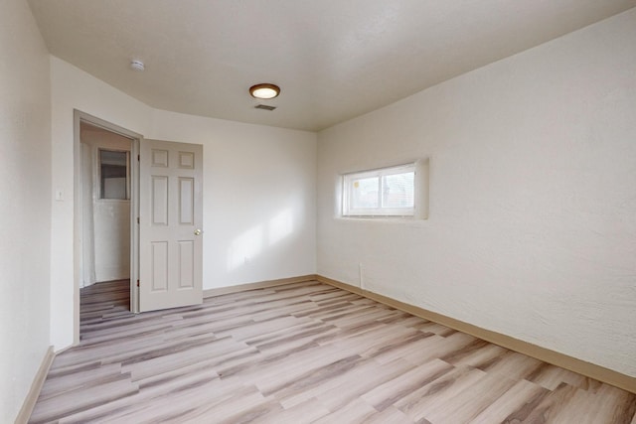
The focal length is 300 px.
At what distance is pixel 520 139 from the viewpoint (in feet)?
8.51

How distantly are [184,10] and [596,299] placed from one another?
3.52 metres

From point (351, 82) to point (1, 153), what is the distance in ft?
9.06

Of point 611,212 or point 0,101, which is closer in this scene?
point 0,101

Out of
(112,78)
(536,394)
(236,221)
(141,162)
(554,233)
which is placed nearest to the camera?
(536,394)

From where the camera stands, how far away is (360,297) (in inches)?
167

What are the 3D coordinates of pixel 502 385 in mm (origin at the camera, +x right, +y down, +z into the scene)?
(1287, 1215, 2109)

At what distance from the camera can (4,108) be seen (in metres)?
1.53

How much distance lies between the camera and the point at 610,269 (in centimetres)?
213

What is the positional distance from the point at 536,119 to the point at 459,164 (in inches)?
28.7

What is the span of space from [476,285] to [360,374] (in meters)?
1.47

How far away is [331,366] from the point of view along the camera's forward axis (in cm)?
236

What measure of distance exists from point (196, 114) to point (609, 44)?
4.29 m

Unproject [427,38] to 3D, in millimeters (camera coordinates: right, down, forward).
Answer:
(849, -1344, 2334)

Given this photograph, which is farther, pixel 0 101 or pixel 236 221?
pixel 236 221

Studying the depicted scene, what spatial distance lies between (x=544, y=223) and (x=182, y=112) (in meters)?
4.29

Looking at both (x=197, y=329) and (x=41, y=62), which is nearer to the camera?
(x=41, y=62)

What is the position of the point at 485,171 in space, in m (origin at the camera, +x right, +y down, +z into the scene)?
(1.58, -0.38, 2.84)

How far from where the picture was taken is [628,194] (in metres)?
2.05

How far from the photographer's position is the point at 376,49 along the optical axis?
250 centimetres

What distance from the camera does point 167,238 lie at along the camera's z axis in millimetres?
3777

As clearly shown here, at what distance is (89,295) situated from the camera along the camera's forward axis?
4289 mm

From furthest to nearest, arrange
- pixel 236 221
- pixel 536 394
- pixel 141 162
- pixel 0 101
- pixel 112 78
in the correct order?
pixel 236 221
pixel 141 162
pixel 112 78
pixel 536 394
pixel 0 101
